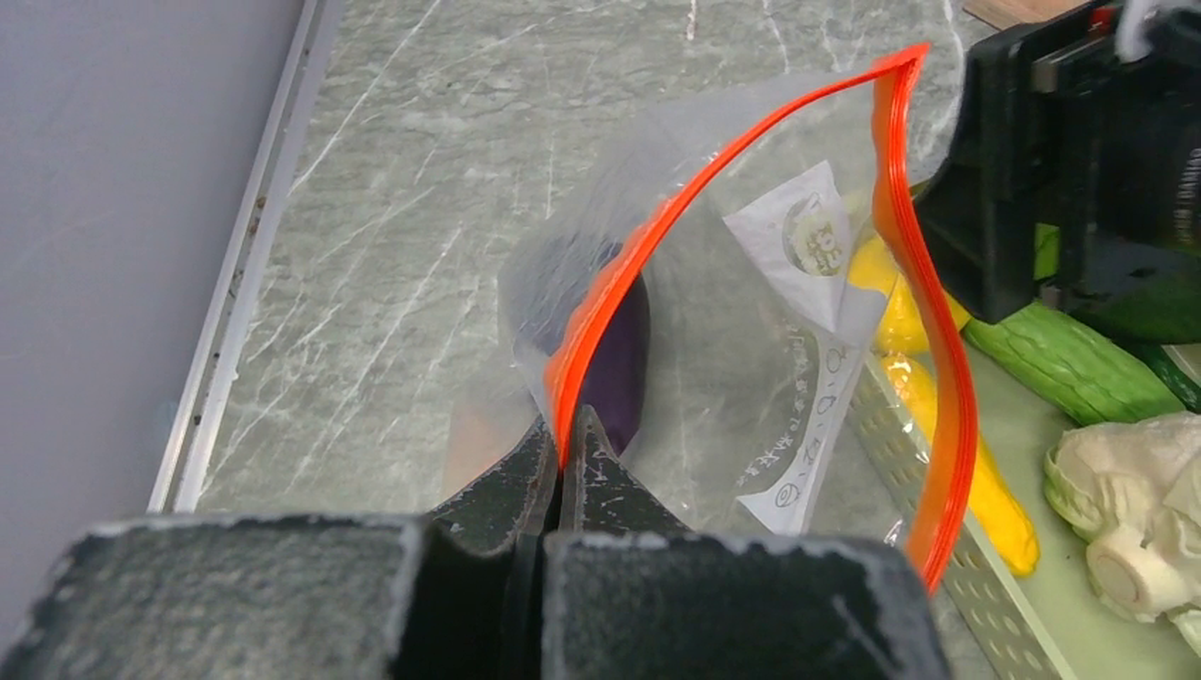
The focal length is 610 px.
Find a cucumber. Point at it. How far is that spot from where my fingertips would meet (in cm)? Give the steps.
Where the fingertips would meet: at (573, 416), depth ≈ 14.9 cm
Cucumber: at (1048, 350), depth ≈ 31.6 cm
Forward = object depth - fingertip depth = 31.6 - 14.9 = 16.7 cm
Right of the fingertips ≈ 24.1 cm
Down from the fingertips ≈ -1.4 cm
Distance = √(forward² + right² + down²) = √(16.7² + 24.1² + (-1.4)²) = 29.4 cm
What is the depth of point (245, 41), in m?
0.469
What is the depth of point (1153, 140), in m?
0.174
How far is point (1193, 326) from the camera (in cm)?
29.8
